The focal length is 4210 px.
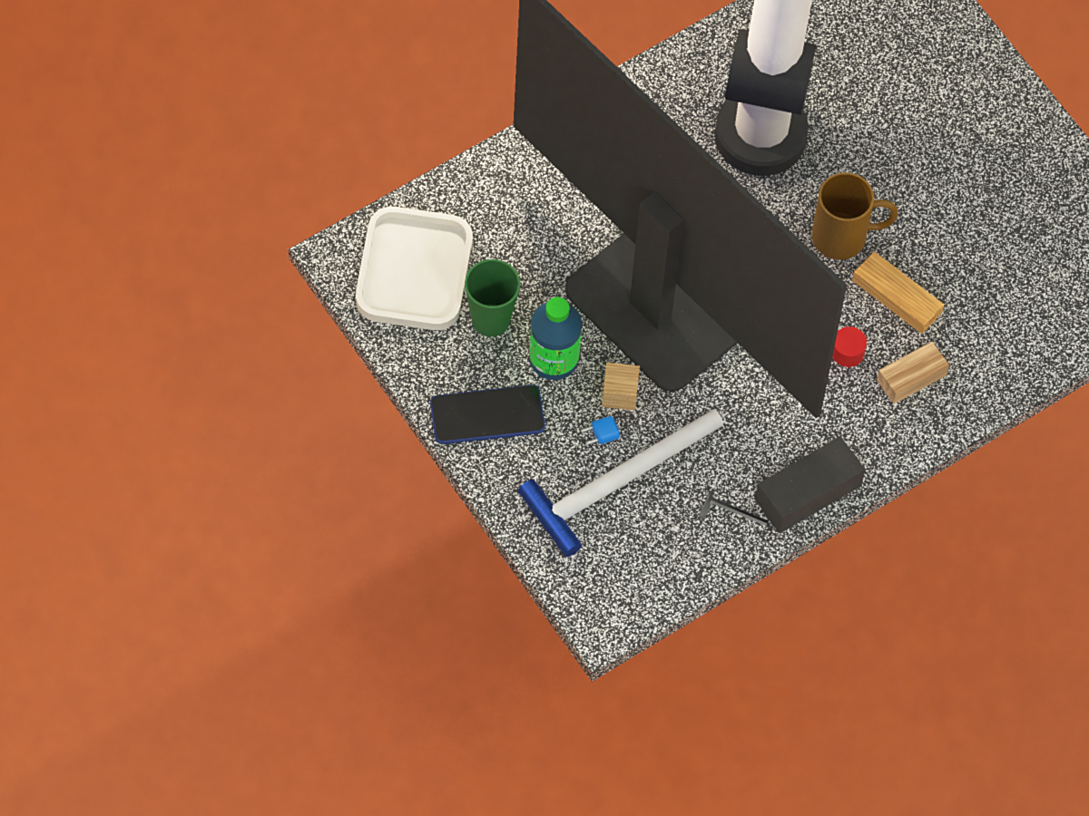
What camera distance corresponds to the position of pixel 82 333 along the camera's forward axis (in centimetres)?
644.5

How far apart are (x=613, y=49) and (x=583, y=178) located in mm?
1221

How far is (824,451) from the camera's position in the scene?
545.4 cm

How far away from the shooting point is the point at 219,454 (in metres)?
6.361

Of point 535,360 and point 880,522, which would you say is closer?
point 535,360

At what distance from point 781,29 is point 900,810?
1.296m

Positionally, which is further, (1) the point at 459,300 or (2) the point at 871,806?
(2) the point at 871,806

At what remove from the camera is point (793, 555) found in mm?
5453

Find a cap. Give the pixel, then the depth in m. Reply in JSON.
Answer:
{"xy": [849, 346], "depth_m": 5.543}

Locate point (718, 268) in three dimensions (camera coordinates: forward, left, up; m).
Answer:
(5.352, -0.221, 0.177)

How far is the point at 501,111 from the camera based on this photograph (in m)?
6.643

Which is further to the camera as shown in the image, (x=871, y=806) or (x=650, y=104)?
(x=871, y=806)

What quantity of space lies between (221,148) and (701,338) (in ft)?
4.240

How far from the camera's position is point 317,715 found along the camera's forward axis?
6177 millimetres

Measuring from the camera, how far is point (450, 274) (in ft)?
18.389

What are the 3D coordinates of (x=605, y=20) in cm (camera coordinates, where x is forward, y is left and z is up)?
(672.3, -9.8, 61.9)

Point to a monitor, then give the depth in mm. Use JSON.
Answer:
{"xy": [674, 225], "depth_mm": 5332}

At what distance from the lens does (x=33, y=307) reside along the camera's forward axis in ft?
21.200

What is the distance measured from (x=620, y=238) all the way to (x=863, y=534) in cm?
90.3
